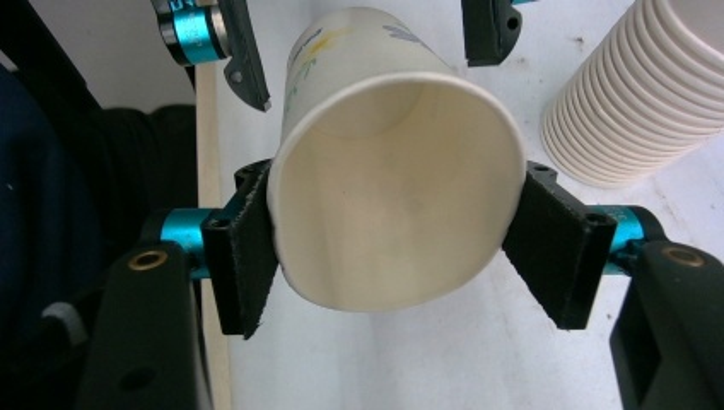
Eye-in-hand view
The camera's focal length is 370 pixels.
Query: need distance the spot at <651, 236> to the spot at <721, 117>
(in centimeters)
Result: 12.9 cm
Query: camera distance: the spot at <451, 222> less than the spot at <542, 224>?
Result: no
Query: Between the spot at <149, 159> and the spot at <318, 260>, which is further from where the shot was taken?
Result: the spot at <149, 159>
